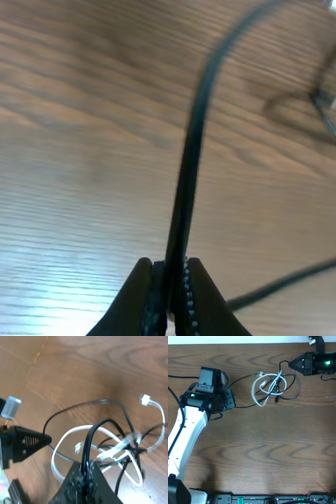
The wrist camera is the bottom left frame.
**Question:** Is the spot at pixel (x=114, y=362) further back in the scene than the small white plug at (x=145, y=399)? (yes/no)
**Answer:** yes

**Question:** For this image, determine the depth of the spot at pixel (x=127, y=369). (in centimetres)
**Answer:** 45.1

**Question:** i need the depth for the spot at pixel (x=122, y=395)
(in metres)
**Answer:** 0.437

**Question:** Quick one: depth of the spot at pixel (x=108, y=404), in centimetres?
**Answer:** 46.3

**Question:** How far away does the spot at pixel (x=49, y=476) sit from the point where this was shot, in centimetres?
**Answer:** 55.3

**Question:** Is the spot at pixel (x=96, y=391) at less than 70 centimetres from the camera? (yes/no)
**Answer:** yes

